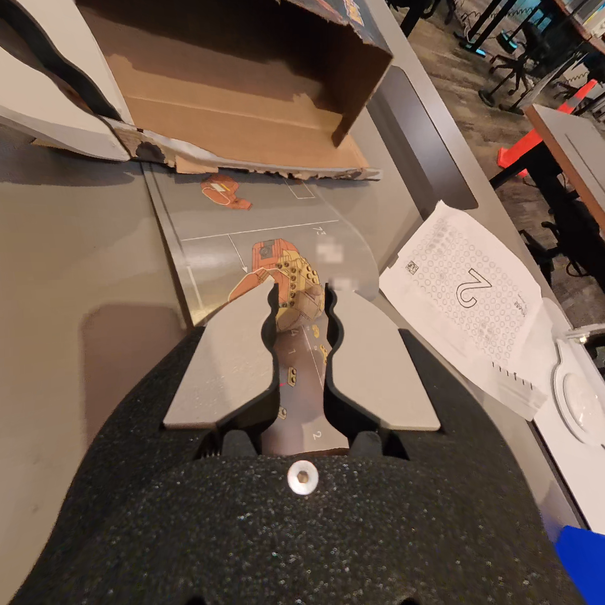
[request] How far is pixel (x=530, y=68) from me, looking through this camera?
[1] 132.3 centimeters [2] 214.6 centimeters [3] 348.0 centimeters [4] 564.3 centimeters
[reply] [3]
[request] Does pixel (x=497, y=34) lie farther from the camera than pixel (x=413, y=430)?
[1] No [2] Yes
[reply] [2]
[request] For this image, is the camera closer to pixel (x=232, y=416) or not, when compared with pixel (x=99, y=248)?
[1] Yes [2] No
[reply] [1]
[request] What's the depth of pixel (x=135, y=453) in this frame?
[1] 5.6 centimeters [2] 12.0 centimeters [3] 2.7 centimeters
[reply] [1]
[request] I'd like the distance from the camera to pixel (x=465, y=33).
[1] 206.1 centimeters [2] 586.0 centimeters [3] 347.6 centimeters [4] 122.2 centimeters
[reply] [3]
